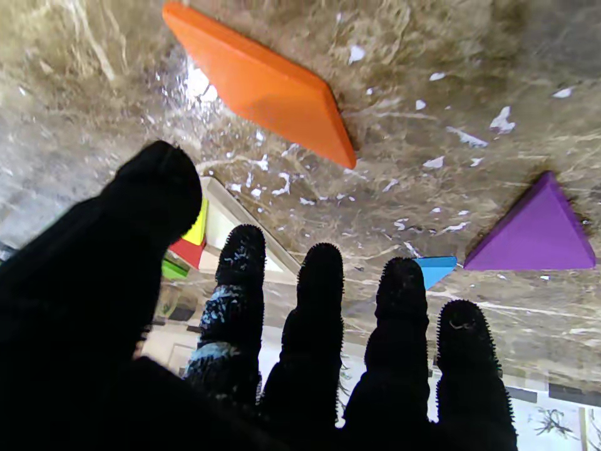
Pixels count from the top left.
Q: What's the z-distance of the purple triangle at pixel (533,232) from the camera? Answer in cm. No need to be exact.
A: Close to 17 cm.
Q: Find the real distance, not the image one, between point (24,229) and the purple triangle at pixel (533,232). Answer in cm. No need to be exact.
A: ~69 cm
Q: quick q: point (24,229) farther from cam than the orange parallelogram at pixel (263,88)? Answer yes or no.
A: yes
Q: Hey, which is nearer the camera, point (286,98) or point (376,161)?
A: Point (286,98) is nearer.
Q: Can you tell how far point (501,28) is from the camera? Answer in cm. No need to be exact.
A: Close to 11 cm.
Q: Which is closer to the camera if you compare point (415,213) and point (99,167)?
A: Point (415,213) is closest.
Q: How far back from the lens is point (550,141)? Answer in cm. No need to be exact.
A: Roughly 14 cm from the viewpoint.
